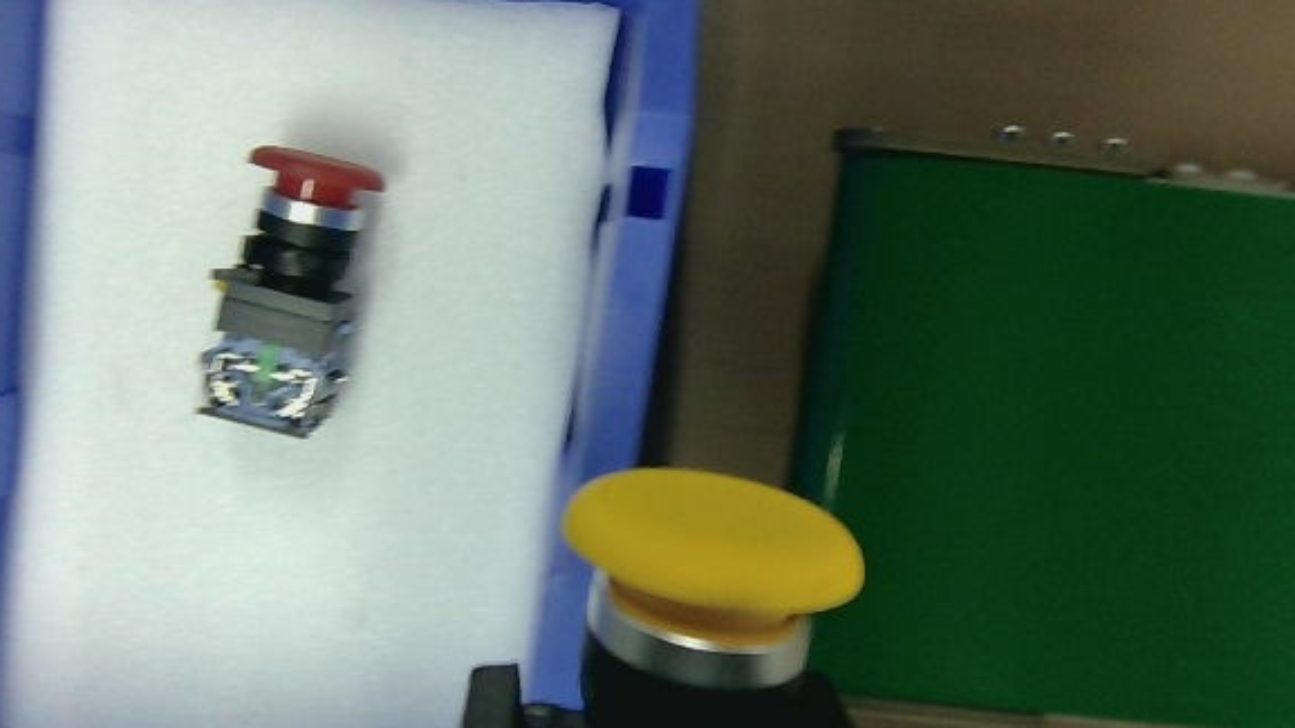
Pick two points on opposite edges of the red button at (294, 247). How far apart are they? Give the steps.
True span ≈ 8.1 cm
Opposite edges: (262, 425), (312, 152)
Apparent span = √((312 − 262)² + (425 − 152)²) = 278 px
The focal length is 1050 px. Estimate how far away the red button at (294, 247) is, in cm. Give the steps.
Distance from the camera = focal length × true span ÷ apparent span = 1050 × 8.1 ÷ 278 = 30.6 cm
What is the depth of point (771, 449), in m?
0.37
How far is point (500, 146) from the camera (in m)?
0.32
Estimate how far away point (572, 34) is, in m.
0.31
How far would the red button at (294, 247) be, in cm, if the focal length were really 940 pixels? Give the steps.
Distance from the camera = focal length × true span ÷ apparent span = 940 × 8.1 ÷ 278 = 27.4 cm
